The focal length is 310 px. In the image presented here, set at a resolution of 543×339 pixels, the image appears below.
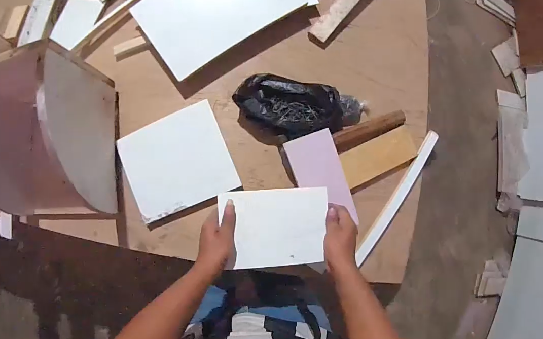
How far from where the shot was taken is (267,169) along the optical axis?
0.694 meters

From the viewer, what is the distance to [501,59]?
1525 millimetres

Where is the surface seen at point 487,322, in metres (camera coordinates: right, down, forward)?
(1.379, 0.919, 1.428)

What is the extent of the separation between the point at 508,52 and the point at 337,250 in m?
2.032

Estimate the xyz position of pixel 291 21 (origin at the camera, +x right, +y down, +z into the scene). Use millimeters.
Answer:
(51, -365, 704)

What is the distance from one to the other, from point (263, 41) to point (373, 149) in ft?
1.194

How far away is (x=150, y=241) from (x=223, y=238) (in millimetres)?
228

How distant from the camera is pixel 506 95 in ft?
4.898

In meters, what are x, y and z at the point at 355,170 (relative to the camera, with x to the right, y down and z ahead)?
(0.184, 0.001, 0.670)

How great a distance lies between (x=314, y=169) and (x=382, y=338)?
14.38 inches

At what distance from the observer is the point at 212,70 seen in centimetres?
70.2

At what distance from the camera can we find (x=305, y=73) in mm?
711

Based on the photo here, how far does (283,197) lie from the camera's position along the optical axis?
0.587 meters

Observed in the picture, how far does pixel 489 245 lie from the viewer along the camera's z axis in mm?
1472

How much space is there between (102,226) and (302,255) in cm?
47.8

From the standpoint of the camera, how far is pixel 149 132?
0.655 m

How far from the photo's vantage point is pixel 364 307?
45.4 centimetres
